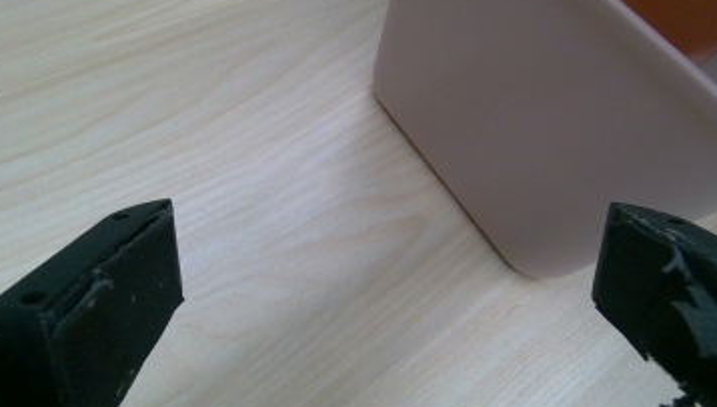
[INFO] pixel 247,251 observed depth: 20.0 centimeters
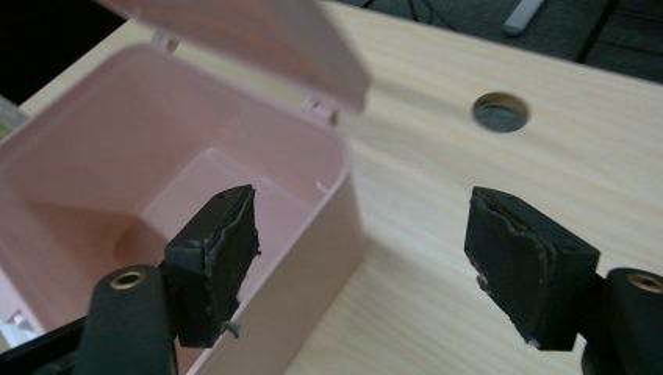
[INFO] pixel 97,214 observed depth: 28.7 centimeters
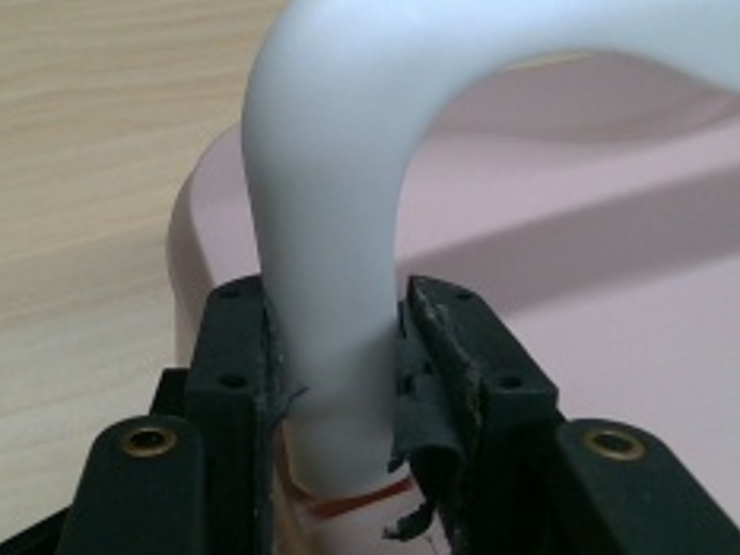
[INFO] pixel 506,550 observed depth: 8.2 centimeters
